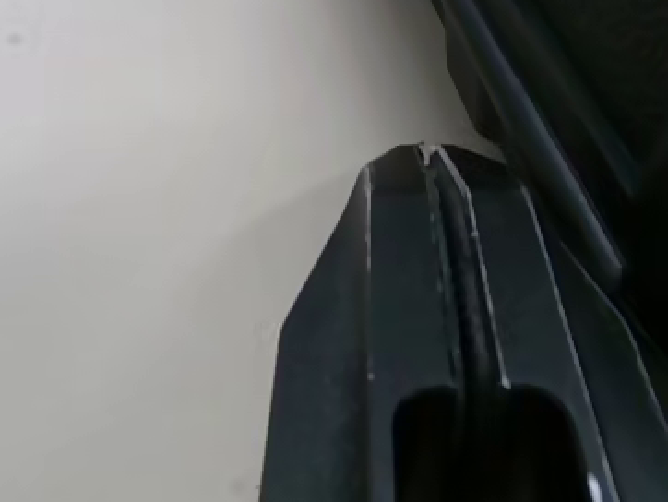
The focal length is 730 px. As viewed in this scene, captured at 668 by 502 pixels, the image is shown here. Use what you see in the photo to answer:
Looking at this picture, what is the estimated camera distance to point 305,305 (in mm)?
65

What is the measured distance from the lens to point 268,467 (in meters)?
0.057

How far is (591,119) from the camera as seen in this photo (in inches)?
2.71

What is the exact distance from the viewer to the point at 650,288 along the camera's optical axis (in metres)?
0.066

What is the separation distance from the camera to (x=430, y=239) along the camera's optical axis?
0.065 meters

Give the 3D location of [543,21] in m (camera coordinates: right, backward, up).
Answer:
(0.023, -0.075, 0.025)

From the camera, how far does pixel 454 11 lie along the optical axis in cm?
9.0

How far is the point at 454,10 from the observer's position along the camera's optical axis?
0.090 metres

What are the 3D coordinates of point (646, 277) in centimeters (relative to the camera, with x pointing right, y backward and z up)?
(3.0, -6.6, -0.3)

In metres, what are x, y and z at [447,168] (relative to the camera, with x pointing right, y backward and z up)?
(0.012, -0.075, 0.009)

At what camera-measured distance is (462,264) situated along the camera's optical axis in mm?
65

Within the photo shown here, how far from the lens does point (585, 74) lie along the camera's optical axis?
0.070 meters
